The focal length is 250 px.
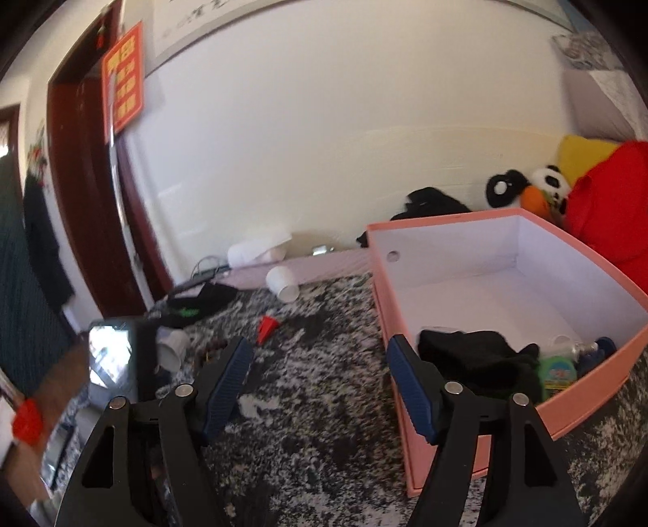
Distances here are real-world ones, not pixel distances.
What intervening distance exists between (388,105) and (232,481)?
0.807 meters

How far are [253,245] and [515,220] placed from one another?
0.652m

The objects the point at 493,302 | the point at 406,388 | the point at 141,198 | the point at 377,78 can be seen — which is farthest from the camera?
the point at 141,198

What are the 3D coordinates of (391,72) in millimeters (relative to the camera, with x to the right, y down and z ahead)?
(198, -548, 486)

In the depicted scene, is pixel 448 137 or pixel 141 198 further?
pixel 141 198

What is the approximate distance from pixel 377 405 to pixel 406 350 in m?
0.188

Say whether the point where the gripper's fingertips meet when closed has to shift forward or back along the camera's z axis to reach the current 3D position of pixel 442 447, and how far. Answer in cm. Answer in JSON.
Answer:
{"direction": "back", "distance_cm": 8.1}

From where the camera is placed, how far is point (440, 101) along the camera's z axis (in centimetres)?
49.8

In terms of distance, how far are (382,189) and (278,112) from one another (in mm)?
371

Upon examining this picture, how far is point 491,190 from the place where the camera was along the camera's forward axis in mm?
485

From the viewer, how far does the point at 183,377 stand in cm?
33.6

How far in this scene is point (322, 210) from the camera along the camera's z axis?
0.706m

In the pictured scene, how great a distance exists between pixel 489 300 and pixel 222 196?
2.508ft

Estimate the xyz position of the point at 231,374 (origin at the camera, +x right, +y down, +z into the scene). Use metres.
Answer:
(-0.033, 0.038, 0.086)

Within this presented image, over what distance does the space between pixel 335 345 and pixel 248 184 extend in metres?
0.568

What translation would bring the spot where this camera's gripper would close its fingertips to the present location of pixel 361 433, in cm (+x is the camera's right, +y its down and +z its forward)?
(4.4, 12.4, 8.5)

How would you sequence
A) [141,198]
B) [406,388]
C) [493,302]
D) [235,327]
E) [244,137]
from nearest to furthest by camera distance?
[406,388], [493,302], [235,327], [244,137], [141,198]

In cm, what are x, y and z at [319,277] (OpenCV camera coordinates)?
(0.4, 0.3, 54.6)

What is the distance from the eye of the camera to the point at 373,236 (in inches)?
14.82

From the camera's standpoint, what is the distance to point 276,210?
726mm

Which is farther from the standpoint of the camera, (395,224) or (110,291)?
(110,291)

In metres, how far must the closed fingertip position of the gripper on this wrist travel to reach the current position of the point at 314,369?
0.203

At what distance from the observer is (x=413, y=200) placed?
0.637 m

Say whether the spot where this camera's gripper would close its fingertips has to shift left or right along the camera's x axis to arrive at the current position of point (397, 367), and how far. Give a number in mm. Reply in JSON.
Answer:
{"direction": "right", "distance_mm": 31}

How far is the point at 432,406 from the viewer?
0.211ft

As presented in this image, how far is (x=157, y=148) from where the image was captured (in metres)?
0.675
